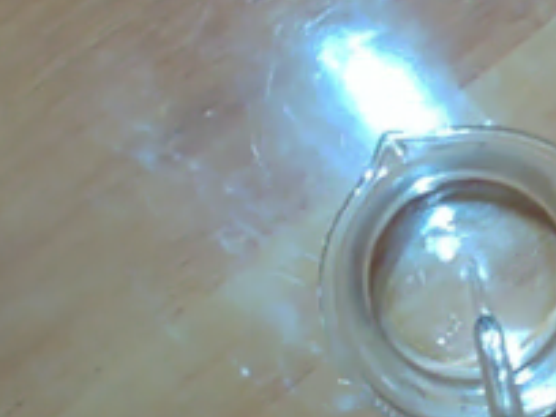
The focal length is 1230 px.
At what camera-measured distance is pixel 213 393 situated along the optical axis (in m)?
0.369

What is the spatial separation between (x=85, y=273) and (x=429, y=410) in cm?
11.1

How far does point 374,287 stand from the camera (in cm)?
36.6

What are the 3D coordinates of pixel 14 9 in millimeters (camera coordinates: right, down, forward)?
(-79, -59, 384)

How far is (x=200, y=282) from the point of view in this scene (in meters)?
0.372

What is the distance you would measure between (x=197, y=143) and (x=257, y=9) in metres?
0.043

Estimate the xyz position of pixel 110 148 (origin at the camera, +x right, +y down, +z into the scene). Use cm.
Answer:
(-5.0, -1.8, 37.8)

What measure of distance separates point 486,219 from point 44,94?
138 millimetres

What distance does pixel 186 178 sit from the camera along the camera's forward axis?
1.227 feet

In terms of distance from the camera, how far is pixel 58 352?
37.6 cm

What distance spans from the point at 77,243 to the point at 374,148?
3.71 inches

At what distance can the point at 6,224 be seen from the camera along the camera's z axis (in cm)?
38.0

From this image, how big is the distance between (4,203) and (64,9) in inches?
2.40

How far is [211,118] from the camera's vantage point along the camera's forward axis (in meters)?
0.374

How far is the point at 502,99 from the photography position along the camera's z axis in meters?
0.364

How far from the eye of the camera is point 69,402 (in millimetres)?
375

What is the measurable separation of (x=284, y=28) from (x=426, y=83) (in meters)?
0.045

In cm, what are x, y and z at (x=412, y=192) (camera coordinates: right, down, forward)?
(3.9, -0.5, 35.7)
